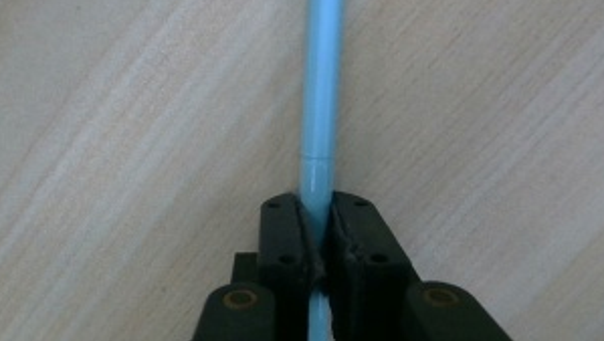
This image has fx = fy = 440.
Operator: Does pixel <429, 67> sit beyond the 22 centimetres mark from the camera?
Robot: no
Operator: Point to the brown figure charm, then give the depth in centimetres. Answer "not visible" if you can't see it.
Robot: not visible
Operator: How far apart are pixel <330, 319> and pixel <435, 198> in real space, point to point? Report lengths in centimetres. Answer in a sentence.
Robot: The segment joining pixel <330, 319> and pixel <435, 198> has a length of 4.2 centimetres.
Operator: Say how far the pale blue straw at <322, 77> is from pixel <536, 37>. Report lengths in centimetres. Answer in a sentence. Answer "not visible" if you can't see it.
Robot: The direct distance between the pale blue straw at <322, 77> and pixel <536, 37> works out to 5.2 centimetres.
